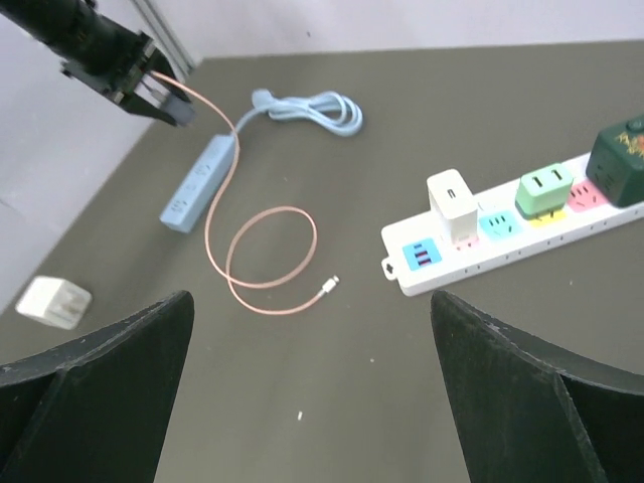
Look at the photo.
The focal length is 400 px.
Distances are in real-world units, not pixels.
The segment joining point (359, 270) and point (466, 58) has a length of 0.384 metres.
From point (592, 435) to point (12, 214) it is 0.842 metres.
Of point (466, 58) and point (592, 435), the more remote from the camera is point (466, 58).
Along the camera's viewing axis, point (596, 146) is 0.364 metres out.
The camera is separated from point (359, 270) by 0.457 metres.
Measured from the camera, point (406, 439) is 0.349 metres away.
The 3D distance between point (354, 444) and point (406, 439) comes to 0.047 metres.
